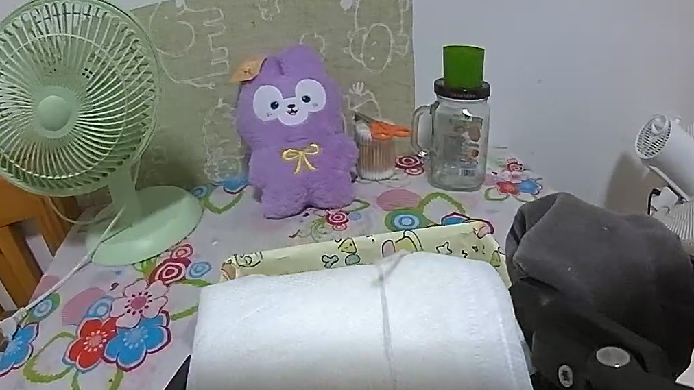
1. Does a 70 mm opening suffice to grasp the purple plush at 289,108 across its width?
No
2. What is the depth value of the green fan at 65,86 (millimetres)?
298
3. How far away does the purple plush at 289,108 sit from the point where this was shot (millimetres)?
487
